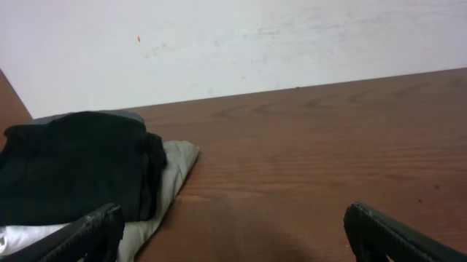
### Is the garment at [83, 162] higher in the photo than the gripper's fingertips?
Yes.

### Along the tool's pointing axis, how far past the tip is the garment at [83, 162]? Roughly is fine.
Close to 14 centimetres.

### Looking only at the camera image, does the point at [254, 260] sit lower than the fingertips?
Yes.

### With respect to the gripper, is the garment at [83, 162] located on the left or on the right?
I'm going with left.

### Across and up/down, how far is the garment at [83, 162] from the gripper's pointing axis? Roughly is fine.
Move 16 centimetres to the left and 7 centimetres down.

